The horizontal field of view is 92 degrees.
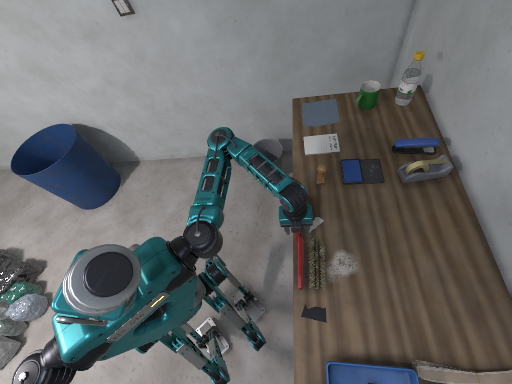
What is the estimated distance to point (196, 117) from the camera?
1858 millimetres

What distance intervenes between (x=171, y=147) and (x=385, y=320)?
199.5cm

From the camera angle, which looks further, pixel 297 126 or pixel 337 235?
pixel 297 126

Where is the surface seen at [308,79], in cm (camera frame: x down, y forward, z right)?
(-69.2, 152.8, 32.3)

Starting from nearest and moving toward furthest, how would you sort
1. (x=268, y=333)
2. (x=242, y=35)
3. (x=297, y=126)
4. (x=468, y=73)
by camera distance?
(x=468, y=73) → (x=297, y=126) → (x=242, y=35) → (x=268, y=333)

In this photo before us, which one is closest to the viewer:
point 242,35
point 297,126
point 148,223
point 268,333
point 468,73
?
point 468,73

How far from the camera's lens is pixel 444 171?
33.36 inches

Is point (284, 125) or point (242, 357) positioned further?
point (284, 125)

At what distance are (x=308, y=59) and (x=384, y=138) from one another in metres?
0.71

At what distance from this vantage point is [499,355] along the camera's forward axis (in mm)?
608

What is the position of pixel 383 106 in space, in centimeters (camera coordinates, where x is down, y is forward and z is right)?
(-37.9, 110.1, 56.5)

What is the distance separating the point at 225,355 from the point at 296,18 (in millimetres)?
1845

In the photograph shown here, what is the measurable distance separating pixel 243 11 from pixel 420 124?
3.245ft

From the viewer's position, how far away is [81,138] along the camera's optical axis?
1.89m

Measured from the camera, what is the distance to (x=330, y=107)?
3.795ft

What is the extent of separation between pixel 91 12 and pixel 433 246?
1860mm

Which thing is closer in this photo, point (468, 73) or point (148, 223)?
point (468, 73)

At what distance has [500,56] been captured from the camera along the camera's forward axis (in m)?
0.68

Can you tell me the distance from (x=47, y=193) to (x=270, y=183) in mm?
2673

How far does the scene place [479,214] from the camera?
0.78 m

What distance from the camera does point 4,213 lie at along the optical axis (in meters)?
2.35

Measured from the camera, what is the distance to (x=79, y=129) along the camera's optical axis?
206.4cm

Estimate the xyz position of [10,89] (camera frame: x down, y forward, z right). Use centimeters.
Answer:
(-72.6, 176.0, -174.0)
